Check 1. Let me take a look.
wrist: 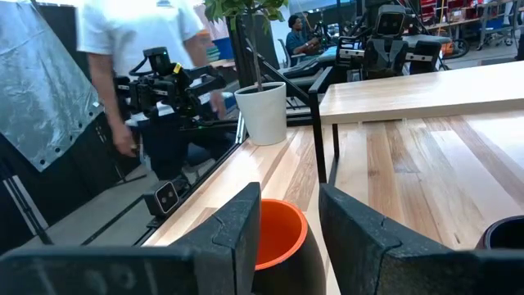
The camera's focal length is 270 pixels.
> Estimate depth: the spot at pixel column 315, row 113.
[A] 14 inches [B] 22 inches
A
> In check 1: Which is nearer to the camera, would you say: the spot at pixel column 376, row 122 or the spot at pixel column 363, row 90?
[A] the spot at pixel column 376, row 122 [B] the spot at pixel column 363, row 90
B
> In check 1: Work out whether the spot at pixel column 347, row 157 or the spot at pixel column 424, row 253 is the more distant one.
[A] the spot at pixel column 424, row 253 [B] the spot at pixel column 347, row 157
B
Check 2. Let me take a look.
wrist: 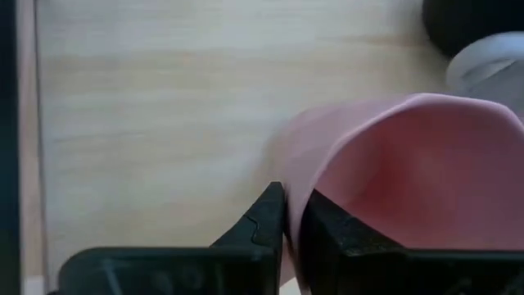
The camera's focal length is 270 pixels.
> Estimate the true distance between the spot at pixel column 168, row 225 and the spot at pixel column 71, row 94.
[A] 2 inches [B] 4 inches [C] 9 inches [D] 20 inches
B
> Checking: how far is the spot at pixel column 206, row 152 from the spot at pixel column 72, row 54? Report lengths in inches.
4 inches
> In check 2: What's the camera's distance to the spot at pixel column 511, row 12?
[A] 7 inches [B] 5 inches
A
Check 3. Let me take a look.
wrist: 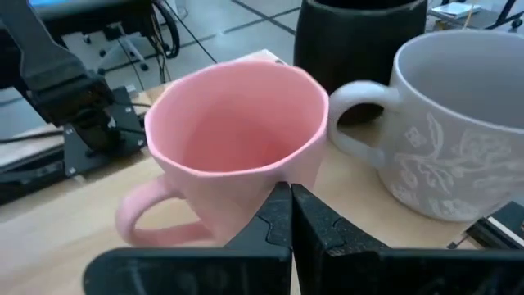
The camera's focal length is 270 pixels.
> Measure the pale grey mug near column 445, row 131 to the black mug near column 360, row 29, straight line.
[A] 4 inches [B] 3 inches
A
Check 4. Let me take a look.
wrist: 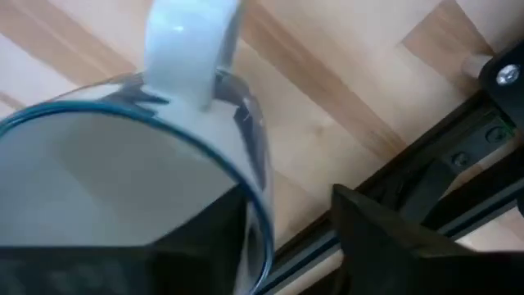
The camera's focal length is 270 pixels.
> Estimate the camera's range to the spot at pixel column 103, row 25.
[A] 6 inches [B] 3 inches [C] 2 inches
A
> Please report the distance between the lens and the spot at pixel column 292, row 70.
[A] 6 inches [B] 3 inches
A
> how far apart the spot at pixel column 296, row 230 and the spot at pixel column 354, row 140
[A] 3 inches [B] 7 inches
A
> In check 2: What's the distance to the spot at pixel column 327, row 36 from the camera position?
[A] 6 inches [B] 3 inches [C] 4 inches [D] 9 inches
D
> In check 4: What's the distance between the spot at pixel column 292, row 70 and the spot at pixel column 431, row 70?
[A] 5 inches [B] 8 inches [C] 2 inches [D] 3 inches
D
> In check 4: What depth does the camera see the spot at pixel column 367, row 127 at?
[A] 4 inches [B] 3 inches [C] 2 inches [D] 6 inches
D
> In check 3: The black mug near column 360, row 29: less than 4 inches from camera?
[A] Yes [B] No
B
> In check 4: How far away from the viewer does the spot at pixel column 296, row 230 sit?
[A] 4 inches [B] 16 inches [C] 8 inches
C
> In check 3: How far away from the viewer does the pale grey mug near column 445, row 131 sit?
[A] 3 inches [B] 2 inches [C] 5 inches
C
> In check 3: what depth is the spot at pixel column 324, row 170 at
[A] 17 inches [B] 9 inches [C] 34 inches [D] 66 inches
B
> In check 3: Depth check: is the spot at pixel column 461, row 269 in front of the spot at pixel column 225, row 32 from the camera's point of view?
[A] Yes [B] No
A
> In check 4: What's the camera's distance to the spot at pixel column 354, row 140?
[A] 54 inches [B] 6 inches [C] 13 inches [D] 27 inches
B
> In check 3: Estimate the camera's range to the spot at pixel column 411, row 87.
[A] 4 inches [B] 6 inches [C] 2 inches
B
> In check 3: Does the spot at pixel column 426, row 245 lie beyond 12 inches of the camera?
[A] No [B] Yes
A
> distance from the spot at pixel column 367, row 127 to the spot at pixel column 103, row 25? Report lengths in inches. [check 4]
6 inches
